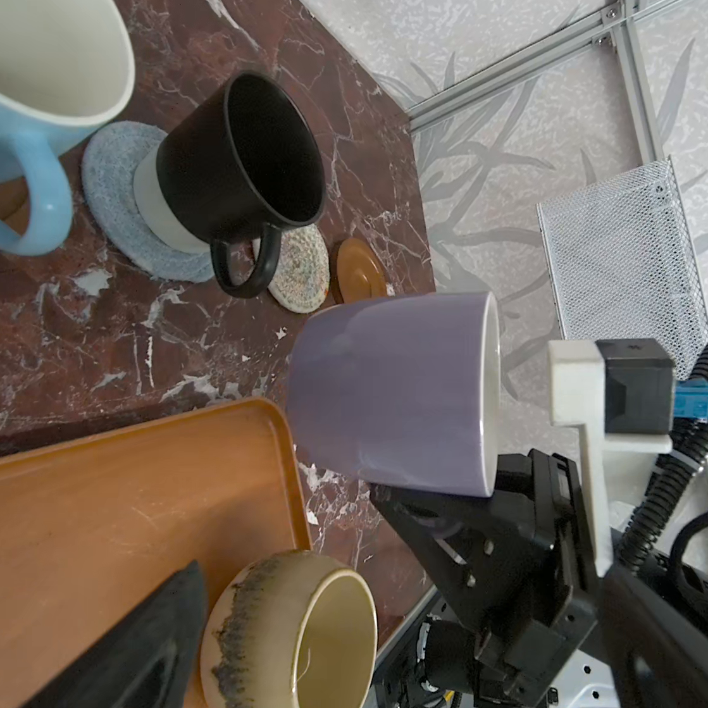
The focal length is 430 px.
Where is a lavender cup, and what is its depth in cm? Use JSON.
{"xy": [395, 362], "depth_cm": 17.6}
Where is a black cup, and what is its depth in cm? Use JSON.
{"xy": [222, 149], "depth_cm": 23.6}
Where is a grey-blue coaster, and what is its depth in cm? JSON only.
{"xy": [125, 140], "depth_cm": 29.0}
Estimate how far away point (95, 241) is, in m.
0.27
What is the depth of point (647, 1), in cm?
64.1
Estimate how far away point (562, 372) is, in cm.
17.2
